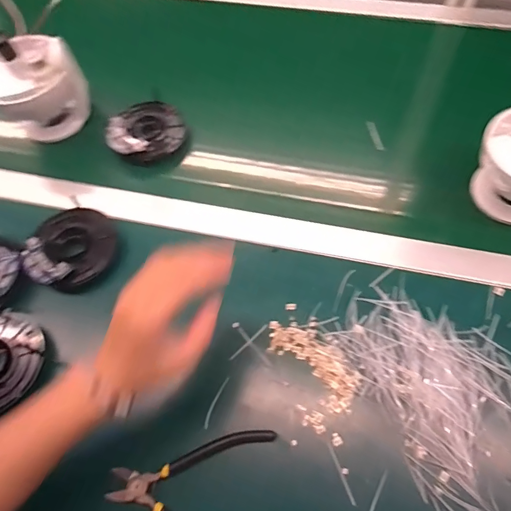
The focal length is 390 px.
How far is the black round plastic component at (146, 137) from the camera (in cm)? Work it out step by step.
Edge pixels: (105, 132), (188, 132)
Physical span ≈ 11.1 cm
Span in pixels = 188 - 105 = 83 px
Depth = focal length × physical span / span in pixels = 390 × 11.1 / 83 = 52.2 cm
